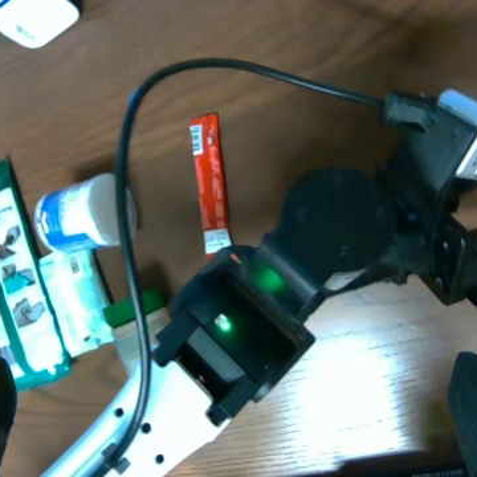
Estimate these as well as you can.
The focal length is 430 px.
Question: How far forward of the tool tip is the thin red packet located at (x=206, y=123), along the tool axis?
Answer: 39.9 cm

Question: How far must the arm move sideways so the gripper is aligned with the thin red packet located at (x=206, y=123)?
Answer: left 2.2 cm

